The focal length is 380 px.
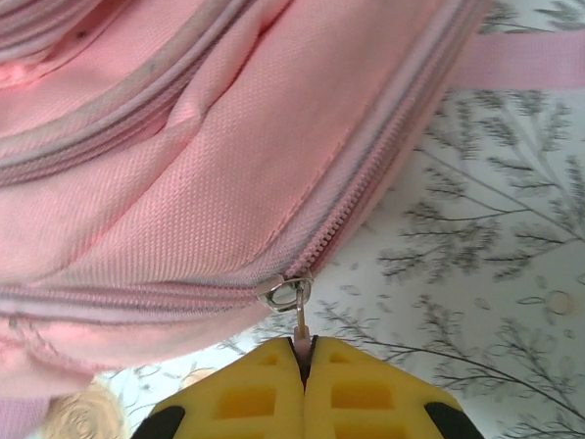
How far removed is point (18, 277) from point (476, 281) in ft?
0.490

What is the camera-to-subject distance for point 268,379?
0.236 feet

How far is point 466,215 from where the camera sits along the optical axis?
15.3 centimetres

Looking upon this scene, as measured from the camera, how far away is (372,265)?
0.156 metres

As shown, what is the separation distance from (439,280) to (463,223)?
25 millimetres

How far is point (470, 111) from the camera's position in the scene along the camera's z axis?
0.518 feet

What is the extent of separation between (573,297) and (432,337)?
2.17 inches

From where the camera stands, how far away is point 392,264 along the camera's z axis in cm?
15.5

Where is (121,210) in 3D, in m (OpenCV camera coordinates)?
(-0.037, -0.002, 0.082)

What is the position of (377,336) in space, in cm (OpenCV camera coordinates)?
(3.4, 4.7, 15.2)

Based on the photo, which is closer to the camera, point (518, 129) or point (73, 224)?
point (73, 224)

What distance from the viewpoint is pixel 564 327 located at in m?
0.142

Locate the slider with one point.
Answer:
(284,293)

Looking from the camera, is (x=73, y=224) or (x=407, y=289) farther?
(x=407, y=289)

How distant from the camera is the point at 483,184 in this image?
0.153 metres

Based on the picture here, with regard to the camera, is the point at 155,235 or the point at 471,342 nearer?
the point at 155,235

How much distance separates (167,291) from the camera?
9.3cm

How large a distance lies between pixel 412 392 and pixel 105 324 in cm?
7.4
